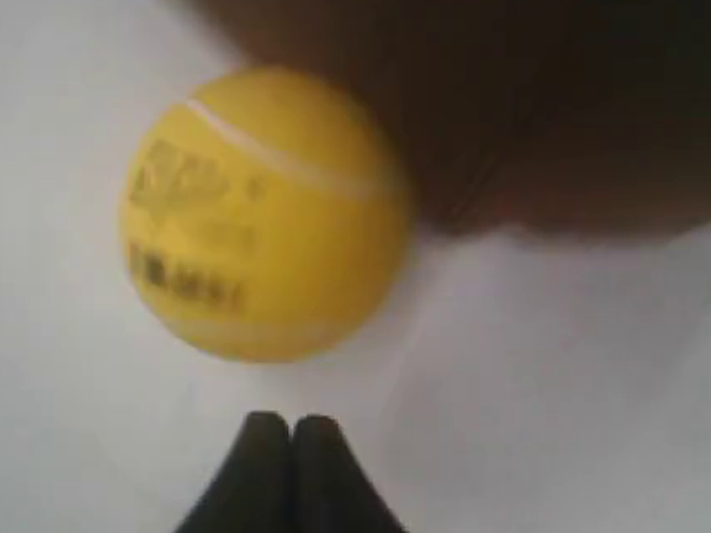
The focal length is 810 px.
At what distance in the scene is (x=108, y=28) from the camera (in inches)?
7.30

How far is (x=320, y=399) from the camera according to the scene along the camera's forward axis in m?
0.212

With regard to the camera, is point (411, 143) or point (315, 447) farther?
point (411, 143)

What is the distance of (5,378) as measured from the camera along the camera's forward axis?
0.186m

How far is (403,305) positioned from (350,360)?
2.0 cm

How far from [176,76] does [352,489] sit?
127mm

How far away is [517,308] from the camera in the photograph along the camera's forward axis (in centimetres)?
22.9

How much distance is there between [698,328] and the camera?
24.9cm

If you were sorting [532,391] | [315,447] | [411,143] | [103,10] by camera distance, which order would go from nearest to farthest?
[315,447], [103,10], [411,143], [532,391]

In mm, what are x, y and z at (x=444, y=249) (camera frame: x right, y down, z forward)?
(24, -5, 220)

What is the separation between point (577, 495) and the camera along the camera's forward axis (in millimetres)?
239

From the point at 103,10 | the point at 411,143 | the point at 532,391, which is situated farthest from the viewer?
the point at 532,391

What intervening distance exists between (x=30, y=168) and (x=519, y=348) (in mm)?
136

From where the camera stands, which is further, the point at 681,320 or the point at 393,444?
the point at 681,320

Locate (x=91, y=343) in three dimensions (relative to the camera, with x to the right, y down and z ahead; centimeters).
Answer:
(-6.3, 1.8, 19.2)

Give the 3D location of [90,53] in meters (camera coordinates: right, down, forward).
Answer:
(-0.061, -0.049, 0.185)

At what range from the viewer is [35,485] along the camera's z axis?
19.0 centimetres

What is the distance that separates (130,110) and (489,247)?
0.101 metres

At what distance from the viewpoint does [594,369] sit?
0.238m

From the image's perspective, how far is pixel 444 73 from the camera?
8.35 inches

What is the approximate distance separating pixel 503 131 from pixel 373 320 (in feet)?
0.197

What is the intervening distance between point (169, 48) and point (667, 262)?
5.95 inches

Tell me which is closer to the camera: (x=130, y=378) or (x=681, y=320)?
(x=130, y=378)
